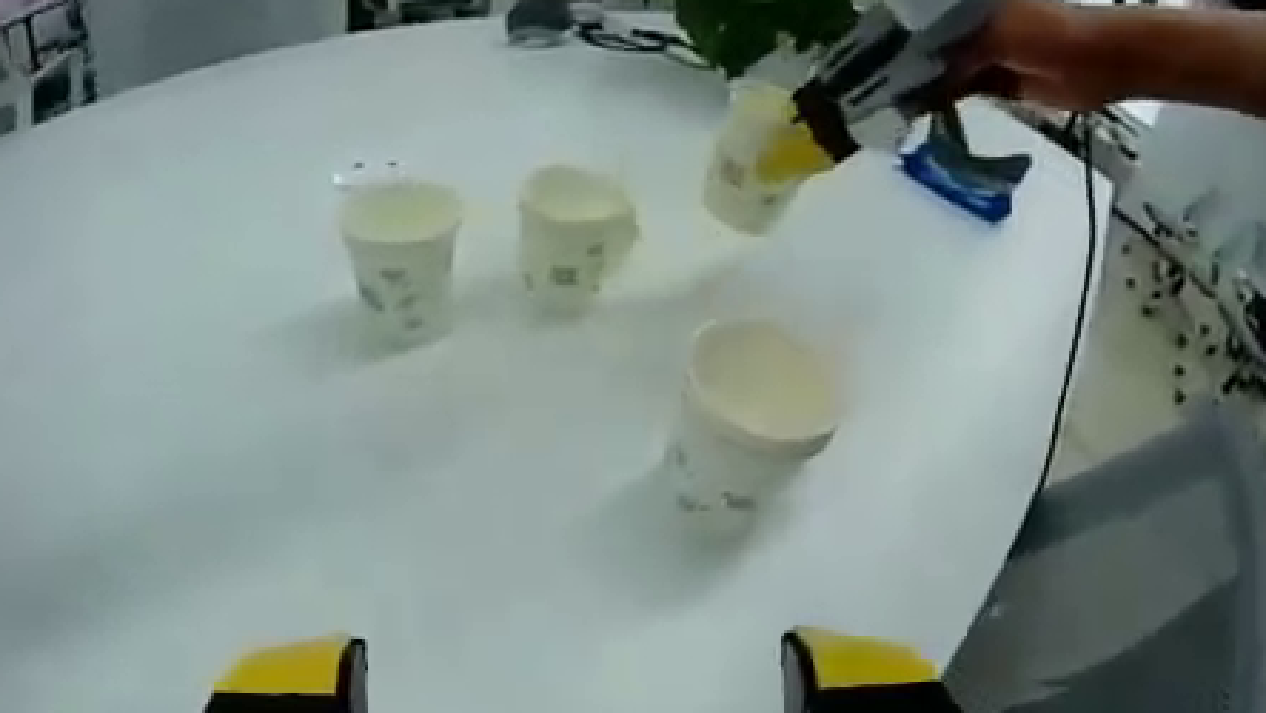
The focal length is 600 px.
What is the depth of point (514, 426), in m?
0.34
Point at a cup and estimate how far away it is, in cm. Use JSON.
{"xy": [400, 226], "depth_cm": 33.6}
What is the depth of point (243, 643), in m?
0.23
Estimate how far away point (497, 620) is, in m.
0.26
